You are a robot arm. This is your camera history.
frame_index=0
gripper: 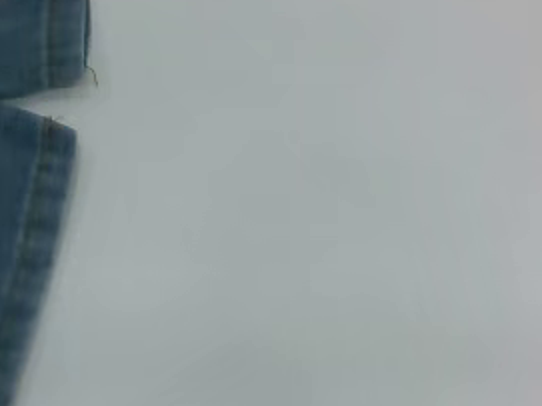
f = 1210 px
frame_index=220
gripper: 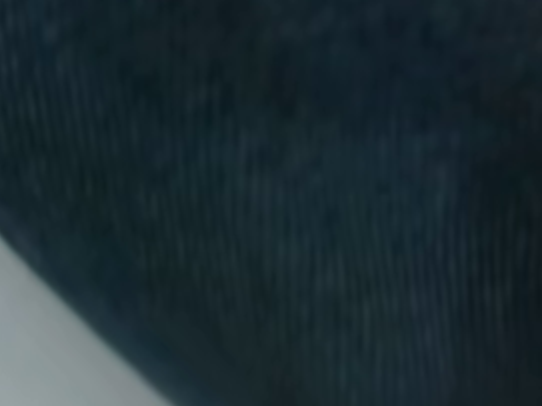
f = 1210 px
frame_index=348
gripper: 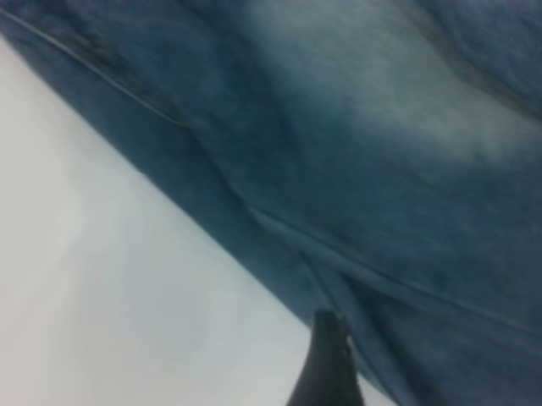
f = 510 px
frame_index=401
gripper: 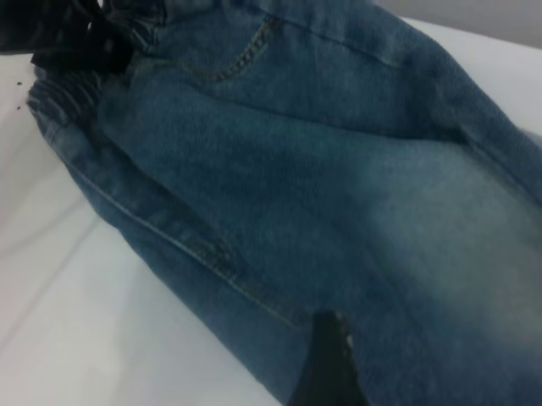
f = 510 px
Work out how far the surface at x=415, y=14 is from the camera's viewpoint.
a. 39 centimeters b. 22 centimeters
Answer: a.
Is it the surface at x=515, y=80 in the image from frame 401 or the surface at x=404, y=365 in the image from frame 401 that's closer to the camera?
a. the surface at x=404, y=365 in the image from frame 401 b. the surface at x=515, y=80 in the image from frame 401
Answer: a.
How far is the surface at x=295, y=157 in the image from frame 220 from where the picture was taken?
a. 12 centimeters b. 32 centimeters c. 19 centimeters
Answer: a.
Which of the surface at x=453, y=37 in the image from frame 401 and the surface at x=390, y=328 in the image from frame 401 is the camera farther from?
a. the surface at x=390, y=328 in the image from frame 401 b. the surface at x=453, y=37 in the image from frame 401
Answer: b.
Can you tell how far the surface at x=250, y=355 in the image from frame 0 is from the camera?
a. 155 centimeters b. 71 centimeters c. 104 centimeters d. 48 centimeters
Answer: d.
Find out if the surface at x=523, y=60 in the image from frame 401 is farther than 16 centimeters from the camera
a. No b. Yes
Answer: b.
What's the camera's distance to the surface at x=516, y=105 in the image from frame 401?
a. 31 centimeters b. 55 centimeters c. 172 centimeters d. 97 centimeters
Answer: a.
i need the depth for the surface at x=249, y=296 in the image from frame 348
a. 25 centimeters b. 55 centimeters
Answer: a.
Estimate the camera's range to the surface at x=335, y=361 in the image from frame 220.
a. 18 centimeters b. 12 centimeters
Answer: b.
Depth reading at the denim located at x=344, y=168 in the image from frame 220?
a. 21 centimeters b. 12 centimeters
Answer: b.
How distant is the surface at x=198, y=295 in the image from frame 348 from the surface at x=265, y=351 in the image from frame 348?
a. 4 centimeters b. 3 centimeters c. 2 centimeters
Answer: a.
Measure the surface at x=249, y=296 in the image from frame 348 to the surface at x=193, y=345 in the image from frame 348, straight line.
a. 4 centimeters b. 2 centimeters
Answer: a.
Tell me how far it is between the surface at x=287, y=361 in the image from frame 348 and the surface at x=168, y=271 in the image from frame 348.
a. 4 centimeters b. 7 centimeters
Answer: b.
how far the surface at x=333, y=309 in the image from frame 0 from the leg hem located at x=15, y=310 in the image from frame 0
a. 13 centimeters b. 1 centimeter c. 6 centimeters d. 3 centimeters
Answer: a.
